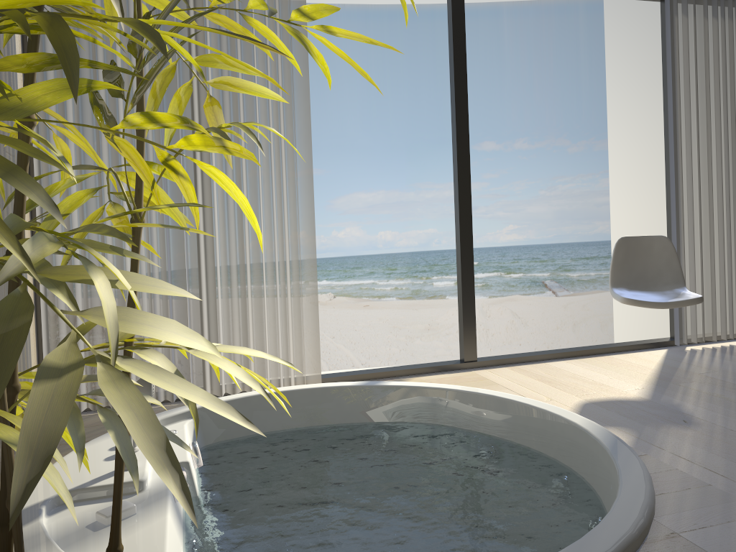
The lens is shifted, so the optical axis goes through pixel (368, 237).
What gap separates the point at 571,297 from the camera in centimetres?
1397

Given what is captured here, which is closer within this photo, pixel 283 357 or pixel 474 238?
pixel 283 357

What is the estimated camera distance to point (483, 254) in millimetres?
13986

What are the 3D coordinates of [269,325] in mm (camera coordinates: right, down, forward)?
(-462, 415, 2997)

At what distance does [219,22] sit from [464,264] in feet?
9.39

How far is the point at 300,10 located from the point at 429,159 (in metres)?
13.5

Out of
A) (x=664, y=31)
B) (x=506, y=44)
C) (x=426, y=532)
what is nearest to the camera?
(x=426, y=532)

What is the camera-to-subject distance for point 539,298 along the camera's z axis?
1399 centimetres

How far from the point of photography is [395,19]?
542 inches

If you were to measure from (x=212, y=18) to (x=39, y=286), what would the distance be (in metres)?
2.44

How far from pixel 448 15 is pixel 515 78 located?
11.1m

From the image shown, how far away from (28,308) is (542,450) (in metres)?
2.01

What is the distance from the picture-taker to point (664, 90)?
149 inches

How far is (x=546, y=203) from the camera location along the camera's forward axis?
45.8 ft

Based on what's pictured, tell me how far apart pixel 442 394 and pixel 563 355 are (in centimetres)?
138

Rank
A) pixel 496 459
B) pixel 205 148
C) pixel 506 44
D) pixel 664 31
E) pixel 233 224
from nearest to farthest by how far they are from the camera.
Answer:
pixel 205 148
pixel 496 459
pixel 233 224
pixel 664 31
pixel 506 44

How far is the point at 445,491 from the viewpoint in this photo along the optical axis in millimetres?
1811

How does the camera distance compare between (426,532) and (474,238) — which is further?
(474,238)

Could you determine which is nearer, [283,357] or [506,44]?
[283,357]

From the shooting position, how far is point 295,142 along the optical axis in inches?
119

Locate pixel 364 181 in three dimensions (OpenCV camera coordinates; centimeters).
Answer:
(-9, -122, 1375)

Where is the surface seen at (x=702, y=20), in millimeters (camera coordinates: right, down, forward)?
(1925, -1250, 3660)

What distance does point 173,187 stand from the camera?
112 inches
